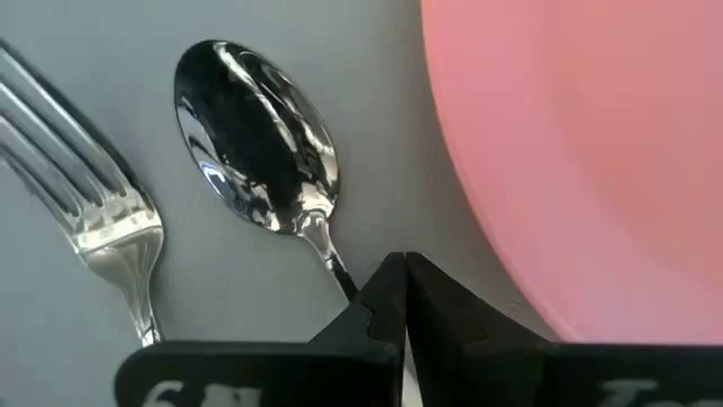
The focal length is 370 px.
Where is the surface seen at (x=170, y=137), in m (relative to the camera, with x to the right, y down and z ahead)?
(-0.054, -0.019, 0.100)

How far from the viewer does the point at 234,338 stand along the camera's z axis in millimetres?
104

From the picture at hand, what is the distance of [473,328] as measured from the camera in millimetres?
63

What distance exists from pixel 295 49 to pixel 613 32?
0.298 ft

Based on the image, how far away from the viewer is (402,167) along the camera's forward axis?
104mm

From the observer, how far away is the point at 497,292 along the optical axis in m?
0.108

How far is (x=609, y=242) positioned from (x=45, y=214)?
0.162 metres

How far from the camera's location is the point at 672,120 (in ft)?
0.350

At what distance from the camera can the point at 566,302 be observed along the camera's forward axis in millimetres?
106

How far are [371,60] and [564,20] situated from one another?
0.056 metres

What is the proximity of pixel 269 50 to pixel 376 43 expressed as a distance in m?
0.030

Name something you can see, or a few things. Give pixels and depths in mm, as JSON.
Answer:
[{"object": "spoon", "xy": [260, 147], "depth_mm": 98}, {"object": "fork", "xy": [102, 204], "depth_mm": 98}]

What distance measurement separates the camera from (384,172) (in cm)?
10.4

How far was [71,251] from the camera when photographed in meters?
0.101

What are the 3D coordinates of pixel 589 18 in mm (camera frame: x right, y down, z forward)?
(64, -54, 103)
